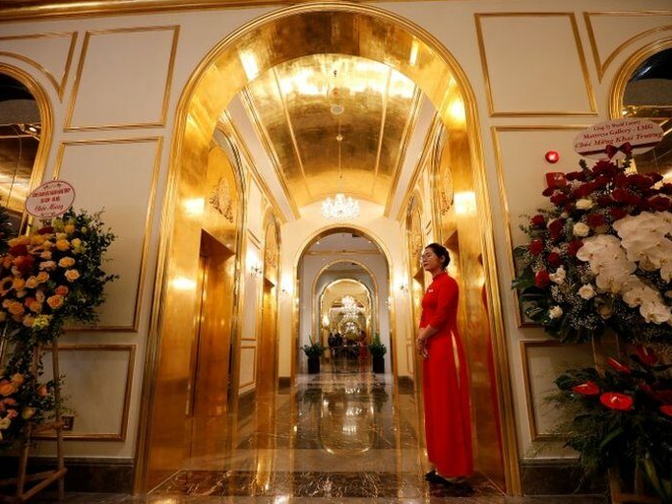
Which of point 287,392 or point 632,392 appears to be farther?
point 287,392

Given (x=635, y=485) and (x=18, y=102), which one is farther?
(x=18, y=102)

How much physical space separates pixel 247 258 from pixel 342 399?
2.88 metres

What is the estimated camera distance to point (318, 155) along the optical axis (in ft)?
23.9

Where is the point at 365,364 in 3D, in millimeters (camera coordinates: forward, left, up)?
(16217, -1282, -4914)

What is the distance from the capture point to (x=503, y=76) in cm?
306

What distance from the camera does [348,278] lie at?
57.8 feet

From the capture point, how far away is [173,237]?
2.77 meters

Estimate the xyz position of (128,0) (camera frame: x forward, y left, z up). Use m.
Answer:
(3.44, 1.92, 2.32)

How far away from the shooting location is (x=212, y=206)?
4845mm

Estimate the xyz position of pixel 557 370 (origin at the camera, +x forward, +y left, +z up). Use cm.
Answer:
(237, -141, -75)

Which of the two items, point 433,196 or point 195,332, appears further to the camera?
point 433,196

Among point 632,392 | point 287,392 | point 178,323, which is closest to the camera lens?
point 632,392

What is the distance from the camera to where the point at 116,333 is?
258cm

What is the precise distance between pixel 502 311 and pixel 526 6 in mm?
2757

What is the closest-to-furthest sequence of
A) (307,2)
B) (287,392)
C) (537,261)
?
1. (537,261)
2. (307,2)
3. (287,392)

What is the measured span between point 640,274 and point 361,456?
92.9 inches

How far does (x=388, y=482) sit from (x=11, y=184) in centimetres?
482

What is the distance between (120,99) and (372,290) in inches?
545

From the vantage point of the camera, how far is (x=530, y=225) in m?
2.22

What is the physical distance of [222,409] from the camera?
200 inches

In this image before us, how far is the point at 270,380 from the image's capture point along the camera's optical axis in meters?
7.84

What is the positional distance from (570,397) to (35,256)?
303cm
